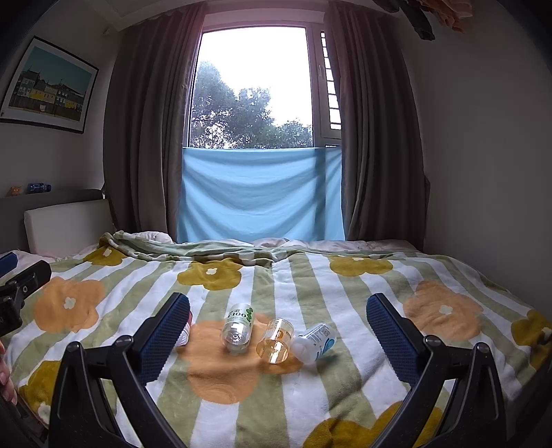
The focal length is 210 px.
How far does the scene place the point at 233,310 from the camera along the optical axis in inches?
18.17

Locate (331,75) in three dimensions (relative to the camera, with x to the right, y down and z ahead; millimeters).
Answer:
(384, -1129, 1144)

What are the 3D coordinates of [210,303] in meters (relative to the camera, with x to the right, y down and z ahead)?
(-0.192, 0.199, 0.578)

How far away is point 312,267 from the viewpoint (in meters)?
0.75

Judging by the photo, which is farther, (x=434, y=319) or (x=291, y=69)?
(x=291, y=69)

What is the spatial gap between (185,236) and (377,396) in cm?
138.0

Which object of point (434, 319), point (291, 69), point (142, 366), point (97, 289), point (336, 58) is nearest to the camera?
point (142, 366)

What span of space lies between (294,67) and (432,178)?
3.953ft

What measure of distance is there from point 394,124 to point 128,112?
1715mm

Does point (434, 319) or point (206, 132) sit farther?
point (206, 132)

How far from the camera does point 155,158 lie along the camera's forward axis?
1012mm

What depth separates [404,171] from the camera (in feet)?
3.63

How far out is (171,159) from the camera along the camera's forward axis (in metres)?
1.08

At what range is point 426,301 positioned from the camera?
48.9 cm

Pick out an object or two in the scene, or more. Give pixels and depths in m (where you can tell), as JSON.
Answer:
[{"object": "blanket", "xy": [311, 396], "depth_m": 0.264}, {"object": "cloth", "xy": [259, 193], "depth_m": 1.324}, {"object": "clear amber cup", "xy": [274, 341]}, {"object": "curtains", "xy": [145, 138], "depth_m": 0.973}]

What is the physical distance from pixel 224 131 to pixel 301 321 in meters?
1.25

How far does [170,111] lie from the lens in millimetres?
995

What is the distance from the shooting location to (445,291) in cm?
50.0
